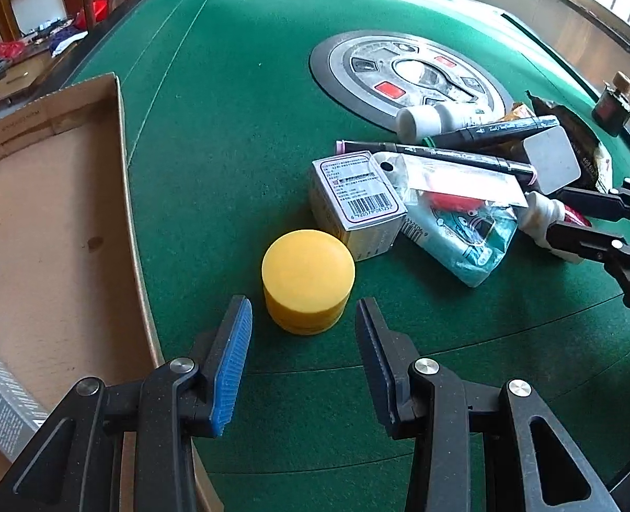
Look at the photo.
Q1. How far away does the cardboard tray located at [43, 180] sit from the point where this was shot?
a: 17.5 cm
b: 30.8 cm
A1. a: 17.5 cm

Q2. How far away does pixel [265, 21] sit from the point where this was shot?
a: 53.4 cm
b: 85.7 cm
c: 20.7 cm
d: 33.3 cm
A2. d: 33.3 cm

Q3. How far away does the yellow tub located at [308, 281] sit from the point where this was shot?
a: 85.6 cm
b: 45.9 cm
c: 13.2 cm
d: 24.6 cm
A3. c: 13.2 cm

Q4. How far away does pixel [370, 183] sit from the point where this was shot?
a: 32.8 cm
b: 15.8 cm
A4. b: 15.8 cm

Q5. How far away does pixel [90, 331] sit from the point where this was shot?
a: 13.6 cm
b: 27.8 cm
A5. a: 13.6 cm

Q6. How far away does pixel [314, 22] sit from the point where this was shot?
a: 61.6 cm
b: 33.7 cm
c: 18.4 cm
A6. b: 33.7 cm

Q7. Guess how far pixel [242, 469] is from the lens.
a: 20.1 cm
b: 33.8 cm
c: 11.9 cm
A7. c: 11.9 cm

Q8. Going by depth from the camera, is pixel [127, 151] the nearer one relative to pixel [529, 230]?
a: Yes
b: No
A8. b: No

